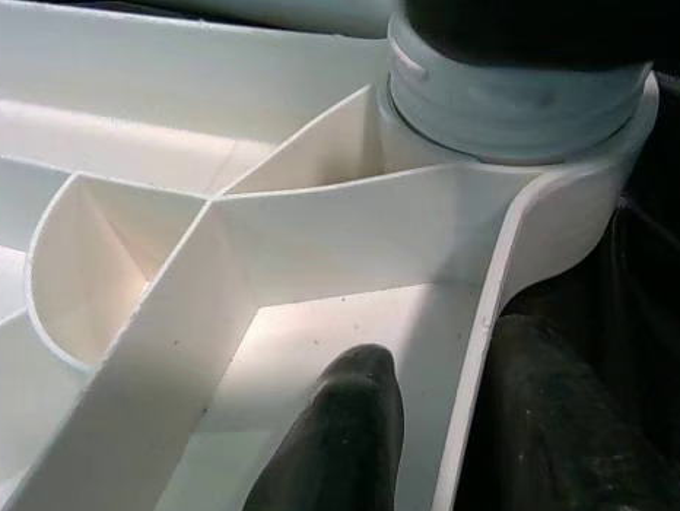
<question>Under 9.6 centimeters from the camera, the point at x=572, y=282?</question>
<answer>no</answer>
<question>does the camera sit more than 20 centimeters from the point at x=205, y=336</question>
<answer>no</answer>
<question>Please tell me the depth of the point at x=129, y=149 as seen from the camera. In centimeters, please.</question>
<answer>18.6 centimeters</answer>
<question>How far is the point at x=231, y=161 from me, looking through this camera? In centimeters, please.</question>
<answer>17.4 centimeters</answer>
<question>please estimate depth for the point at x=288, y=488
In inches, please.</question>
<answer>2.5 inches</answer>
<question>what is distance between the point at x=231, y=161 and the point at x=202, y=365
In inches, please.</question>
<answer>2.8 inches</answer>
